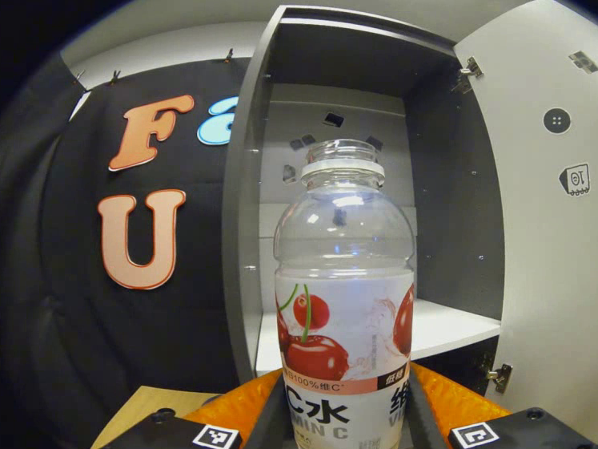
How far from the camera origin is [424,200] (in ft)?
1.736

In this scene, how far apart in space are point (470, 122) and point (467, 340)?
425 millimetres

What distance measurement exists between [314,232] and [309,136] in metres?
0.541

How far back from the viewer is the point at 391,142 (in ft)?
1.978

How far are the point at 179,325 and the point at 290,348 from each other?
669mm

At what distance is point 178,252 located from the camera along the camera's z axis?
0.654 m

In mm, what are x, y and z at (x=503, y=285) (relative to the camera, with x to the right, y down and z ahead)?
(299, 95, 280)

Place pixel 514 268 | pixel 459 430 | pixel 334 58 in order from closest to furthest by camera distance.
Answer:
pixel 459 430 → pixel 514 268 → pixel 334 58

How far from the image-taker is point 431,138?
0.502 m

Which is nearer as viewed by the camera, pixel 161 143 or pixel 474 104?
pixel 474 104

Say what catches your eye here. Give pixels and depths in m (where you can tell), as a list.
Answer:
- cherry label (345, 304): 0.084 m
- black cloth booth wall (75, 281)
- grey open-fronted cabinet (242, 225)
- white cabinet door (595, 297)

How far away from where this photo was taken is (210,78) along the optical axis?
80.8cm

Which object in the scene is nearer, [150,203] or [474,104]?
[474,104]

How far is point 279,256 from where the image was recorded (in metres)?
0.108

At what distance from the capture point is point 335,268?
3.63 inches

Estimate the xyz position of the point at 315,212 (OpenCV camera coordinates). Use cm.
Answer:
(0.7, -0.5, 10.2)

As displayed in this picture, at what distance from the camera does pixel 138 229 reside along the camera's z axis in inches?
25.96

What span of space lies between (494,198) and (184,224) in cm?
72.2
